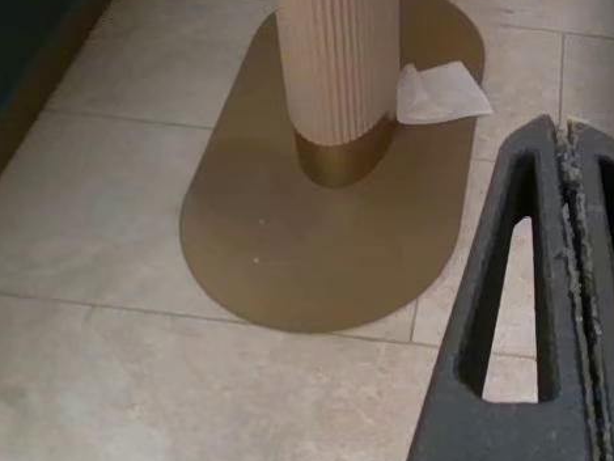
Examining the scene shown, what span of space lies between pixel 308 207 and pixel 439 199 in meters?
0.181

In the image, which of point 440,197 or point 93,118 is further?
point 93,118

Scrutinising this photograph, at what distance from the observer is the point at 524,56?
1331mm

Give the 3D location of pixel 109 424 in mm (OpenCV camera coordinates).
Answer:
(-216, 221, 1037)

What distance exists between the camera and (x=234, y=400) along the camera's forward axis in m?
1.034

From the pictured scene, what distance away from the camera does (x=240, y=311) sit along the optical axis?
43.26 inches

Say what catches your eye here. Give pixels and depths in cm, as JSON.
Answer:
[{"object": "tissue", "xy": [440, 93], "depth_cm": 127.6}]

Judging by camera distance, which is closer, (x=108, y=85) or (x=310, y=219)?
(x=310, y=219)

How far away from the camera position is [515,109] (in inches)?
49.79

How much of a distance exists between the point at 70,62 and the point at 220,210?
14.36 inches

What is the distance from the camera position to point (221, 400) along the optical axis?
1.037m

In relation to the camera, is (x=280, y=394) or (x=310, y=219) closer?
(x=280, y=394)

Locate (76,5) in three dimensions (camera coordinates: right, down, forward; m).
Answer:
(-0.331, -0.335, 1.324)

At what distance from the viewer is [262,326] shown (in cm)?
108.5

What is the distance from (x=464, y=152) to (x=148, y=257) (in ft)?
1.493

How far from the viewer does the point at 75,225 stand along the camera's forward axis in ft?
3.955

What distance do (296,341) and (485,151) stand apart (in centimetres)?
40.1

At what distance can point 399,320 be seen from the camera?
3.507 feet
